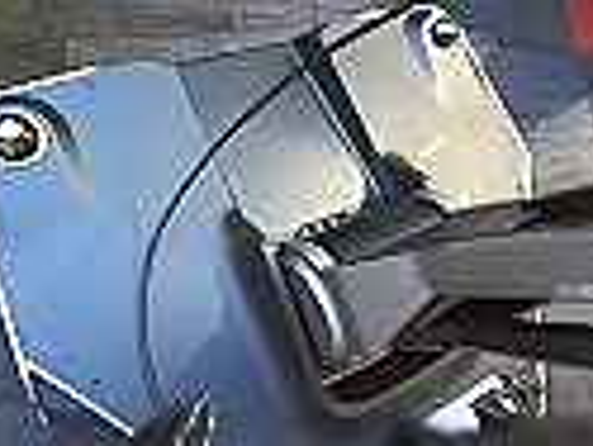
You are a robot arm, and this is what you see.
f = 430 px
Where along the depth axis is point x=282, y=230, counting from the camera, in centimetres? Around 47.9 centimetres.
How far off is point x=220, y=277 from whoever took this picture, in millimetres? It's about 417 millimetres away.
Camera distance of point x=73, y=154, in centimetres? Point x=73, y=154 sits about 39.0 centimetres away.
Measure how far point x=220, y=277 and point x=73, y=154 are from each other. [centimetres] Looks like 18.4 centimetres.
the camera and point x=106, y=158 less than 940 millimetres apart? Yep.
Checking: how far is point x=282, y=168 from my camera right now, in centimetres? Maybe 50.6 centimetres.
